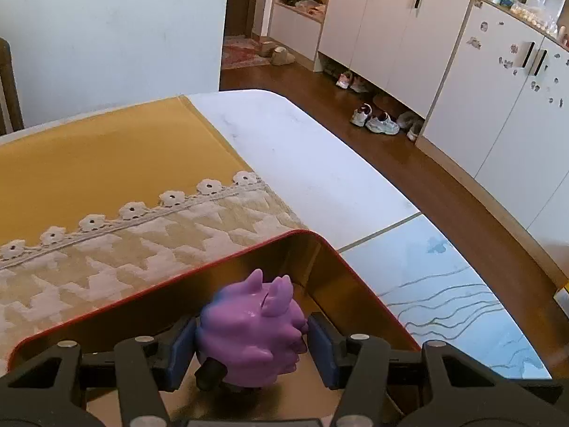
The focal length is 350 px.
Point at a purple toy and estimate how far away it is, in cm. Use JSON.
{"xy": [251, 338], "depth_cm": 12.6}
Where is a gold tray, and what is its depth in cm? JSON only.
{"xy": [354, 281], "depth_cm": 18.3}
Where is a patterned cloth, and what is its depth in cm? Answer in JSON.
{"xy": [67, 281], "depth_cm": 22.2}
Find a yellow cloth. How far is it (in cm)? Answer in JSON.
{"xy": [44, 173], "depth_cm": 28.7}
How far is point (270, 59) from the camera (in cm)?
238.2
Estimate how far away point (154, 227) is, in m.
0.264
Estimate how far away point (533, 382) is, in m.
0.061
